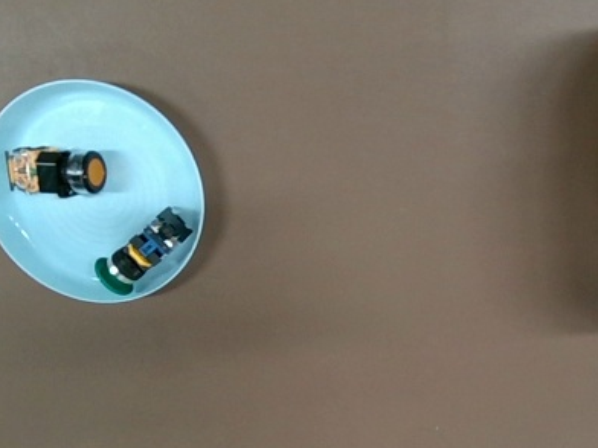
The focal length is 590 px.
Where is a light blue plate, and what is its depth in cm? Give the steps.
Position in the image: (52, 235)
Edge pixels: (6, 106), (175, 275)
Size in pixels = sqrt((175 - 6)^2 + (275 - 106)^2) = 239 px
True size ≈ 18.6 cm
Distance from the camera = focal length * true size / size in pixels = 590 * 18.6 / 239 = 45.9 cm
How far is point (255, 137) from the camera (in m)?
0.48
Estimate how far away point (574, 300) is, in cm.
52.2
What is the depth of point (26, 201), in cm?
49.9
